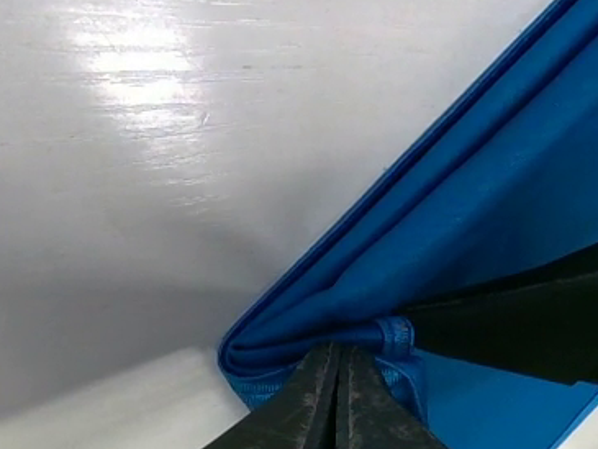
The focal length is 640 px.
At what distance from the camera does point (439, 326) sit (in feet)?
0.52

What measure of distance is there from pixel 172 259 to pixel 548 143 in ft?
0.32

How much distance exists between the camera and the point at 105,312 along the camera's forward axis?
0.13 m

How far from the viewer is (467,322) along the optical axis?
6.20 inches

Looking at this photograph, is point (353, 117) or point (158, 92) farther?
point (353, 117)

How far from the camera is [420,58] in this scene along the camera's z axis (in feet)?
0.46

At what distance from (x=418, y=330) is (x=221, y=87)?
7.9 cm

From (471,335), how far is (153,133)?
0.309ft

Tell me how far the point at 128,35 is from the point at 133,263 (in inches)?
1.67

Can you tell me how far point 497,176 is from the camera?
156mm

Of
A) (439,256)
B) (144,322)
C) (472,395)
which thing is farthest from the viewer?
(472,395)

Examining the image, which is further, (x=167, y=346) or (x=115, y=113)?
(x=167, y=346)

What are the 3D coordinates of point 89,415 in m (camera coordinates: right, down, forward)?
(-0.045, 0.041, 0.139)

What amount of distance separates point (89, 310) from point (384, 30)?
79 millimetres

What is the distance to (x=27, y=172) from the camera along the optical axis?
0.350 ft

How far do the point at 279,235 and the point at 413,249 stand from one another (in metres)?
0.03

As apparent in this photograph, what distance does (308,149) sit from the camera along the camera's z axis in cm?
13.5

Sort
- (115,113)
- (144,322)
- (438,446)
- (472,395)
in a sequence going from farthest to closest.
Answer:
1. (472,395)
2. (144,322)
3. (115,113)
4. (438,446)

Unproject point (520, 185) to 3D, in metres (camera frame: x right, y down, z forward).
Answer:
(0.058, -0.010, 0.164)

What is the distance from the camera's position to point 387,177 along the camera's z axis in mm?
151

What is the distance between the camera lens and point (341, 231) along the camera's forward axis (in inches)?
5.95

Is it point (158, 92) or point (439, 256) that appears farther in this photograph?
point (439, 256)

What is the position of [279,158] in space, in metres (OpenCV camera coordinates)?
(-0.004, -0.013, 0.132)
